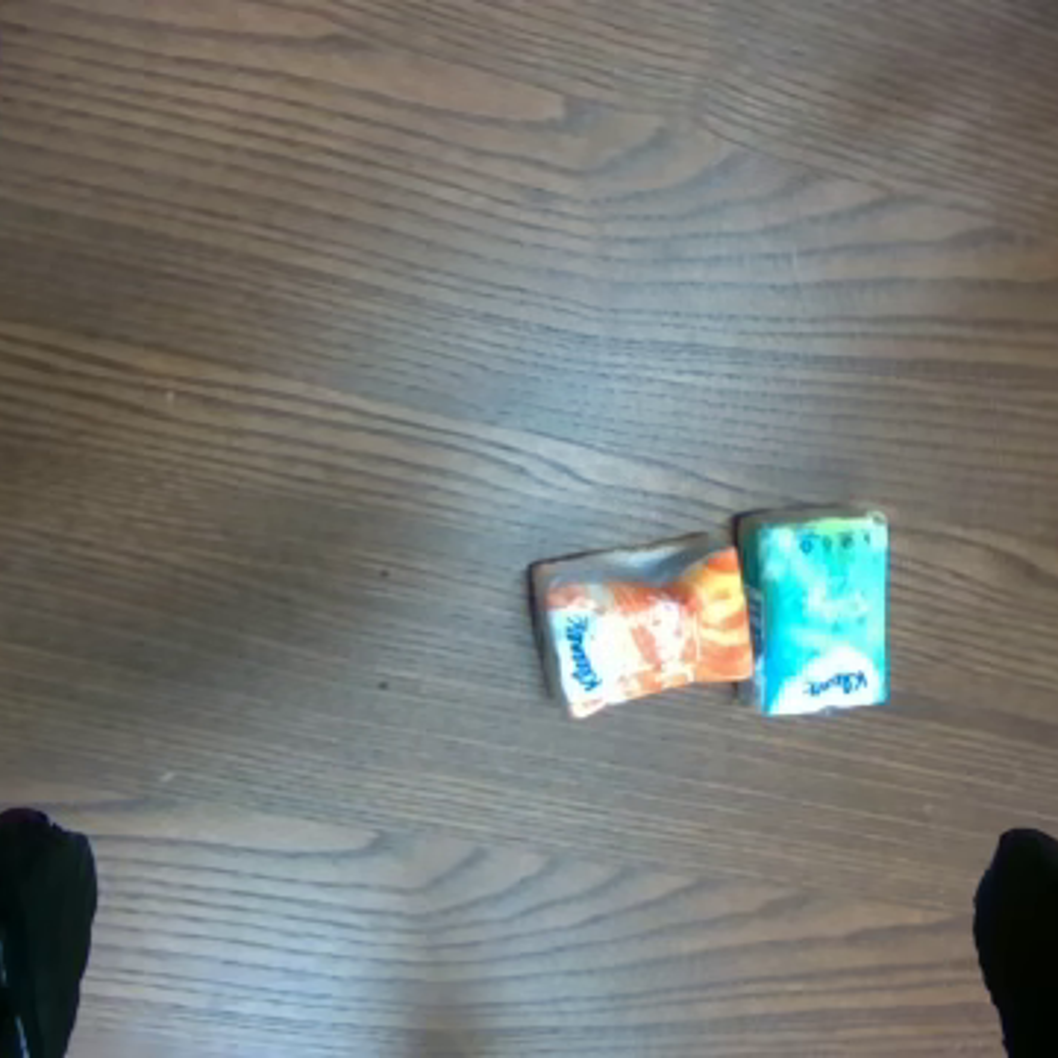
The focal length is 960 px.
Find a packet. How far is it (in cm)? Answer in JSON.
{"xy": [642, 615], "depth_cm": 34.0}
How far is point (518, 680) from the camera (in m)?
0.369
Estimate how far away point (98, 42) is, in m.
0.320
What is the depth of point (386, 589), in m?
0.357
